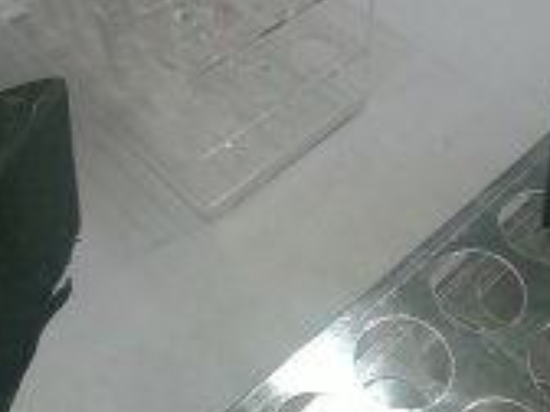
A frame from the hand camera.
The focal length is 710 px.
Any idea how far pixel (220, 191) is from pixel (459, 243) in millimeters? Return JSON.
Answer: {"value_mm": 115}
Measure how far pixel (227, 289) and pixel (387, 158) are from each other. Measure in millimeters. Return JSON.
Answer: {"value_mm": 79}
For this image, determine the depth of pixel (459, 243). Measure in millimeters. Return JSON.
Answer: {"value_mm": 158}
